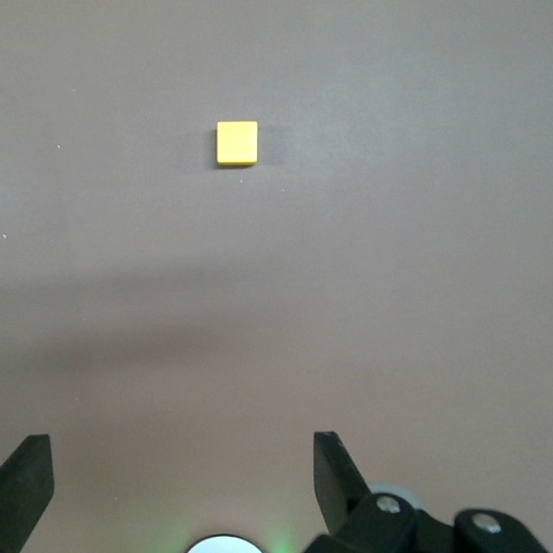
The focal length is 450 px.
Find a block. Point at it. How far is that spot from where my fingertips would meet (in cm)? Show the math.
Where the fingertips would meet: pixel (183, 440), depth ≈ 16.4 cm
Block: pixel (236, 135), depth ≈ 56.0 cm
Forward = object depth - fingertip depth = 56.0 - 16.4 = 39.6 cm
Right of the fingertips ≈ 4.1 cm
Down from the fingertips ≈ -23.9 cm
Straight-line distance = √(forward² + right² + down²) = √(39.6² + 4.1² + (-23.9)²) = 46.4 cm
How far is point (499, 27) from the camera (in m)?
0.554
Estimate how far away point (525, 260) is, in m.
0.605
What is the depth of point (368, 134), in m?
0.587
